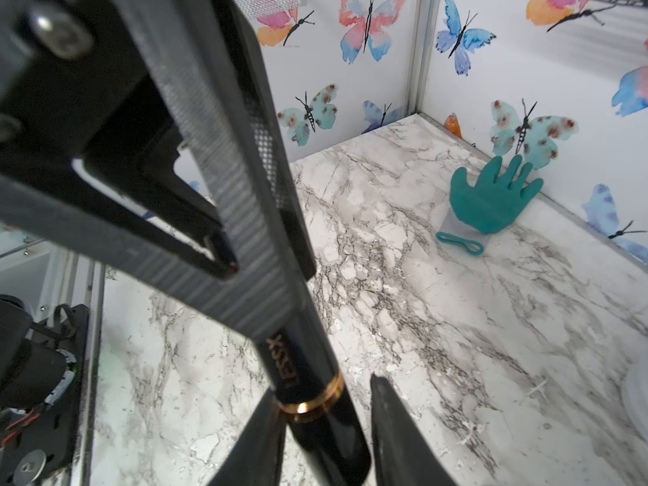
### When you look at this picture and think about how far things are from the camera, which would you say is nearer, the teal glove located at column 487, row 197 or the surface at column 487, row 341? Format: JSON
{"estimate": "surface at column 487, row 341"}

### From the camera's point of view, is the surface at column 404, row 36 more than 100 cm away? Format: JSON
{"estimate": false}

### How far is the surface at column 19, row 352 from me, looking through this camera, in cm? Format: JSON
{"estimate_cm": 29.4}

### Depth reading at the surface at column 17, row 434, in cm? Format: JSON
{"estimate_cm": 30.7}

### In this picture, how far from the camera is the surface at column 11, row 392, in cm? Format: JSON
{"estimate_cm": 28.8}

### depth of the surface at column 365, row 339
Answer in cm. Format: JSON
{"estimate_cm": 34.5}

